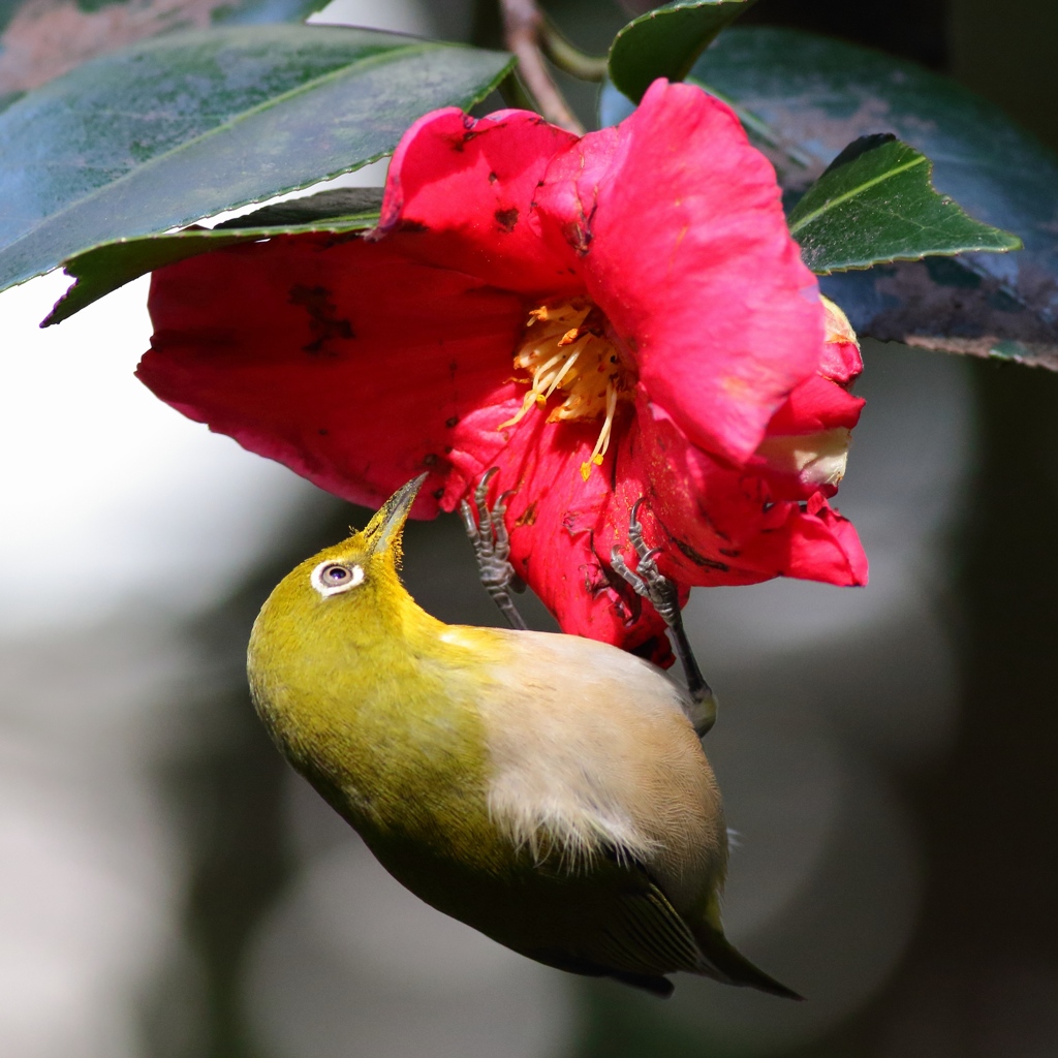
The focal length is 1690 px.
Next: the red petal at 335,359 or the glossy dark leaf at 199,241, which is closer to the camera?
Looks like the glossy dark leaf.
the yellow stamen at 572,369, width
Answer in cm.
It's about 1.6 centimeters across.
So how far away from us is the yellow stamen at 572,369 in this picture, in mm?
199 millimeters from the camera.
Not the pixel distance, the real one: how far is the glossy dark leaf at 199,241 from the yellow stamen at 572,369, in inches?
That's roughly 2.0 inches.
